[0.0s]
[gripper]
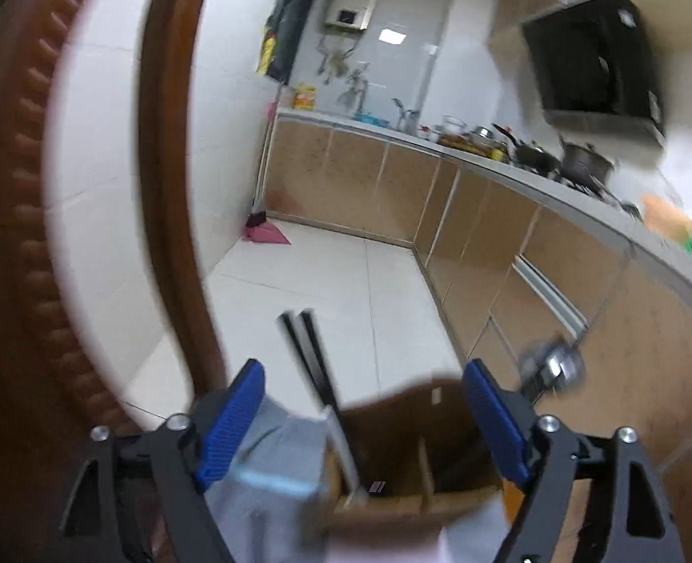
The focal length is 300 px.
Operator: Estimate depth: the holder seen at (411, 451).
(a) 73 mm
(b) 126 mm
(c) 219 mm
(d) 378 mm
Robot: c
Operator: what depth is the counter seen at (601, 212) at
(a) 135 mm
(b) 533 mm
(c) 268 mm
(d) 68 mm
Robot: b
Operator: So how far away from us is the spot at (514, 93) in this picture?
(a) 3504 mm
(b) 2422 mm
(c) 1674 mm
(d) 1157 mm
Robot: c
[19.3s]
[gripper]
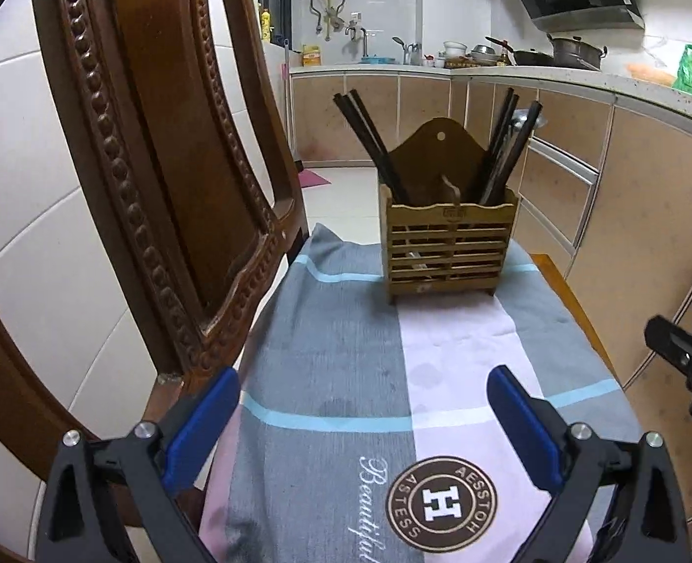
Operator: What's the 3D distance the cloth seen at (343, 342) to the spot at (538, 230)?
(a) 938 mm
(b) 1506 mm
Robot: a
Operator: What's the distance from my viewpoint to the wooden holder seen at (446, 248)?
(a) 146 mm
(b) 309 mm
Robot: b
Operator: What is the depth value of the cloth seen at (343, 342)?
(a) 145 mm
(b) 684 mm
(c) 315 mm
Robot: c
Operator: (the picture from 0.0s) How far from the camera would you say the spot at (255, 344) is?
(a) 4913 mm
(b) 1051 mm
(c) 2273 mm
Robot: b
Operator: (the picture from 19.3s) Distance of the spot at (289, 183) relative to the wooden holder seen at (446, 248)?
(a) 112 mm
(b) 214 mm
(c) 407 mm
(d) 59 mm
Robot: b
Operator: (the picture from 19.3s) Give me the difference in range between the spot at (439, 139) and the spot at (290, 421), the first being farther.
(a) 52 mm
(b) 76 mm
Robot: a
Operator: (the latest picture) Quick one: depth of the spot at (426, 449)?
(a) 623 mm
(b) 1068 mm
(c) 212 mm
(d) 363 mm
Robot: c
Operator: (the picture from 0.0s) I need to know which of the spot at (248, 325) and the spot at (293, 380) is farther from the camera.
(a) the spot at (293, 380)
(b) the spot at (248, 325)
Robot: b
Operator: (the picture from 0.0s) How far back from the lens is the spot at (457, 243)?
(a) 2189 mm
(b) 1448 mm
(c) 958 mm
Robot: b
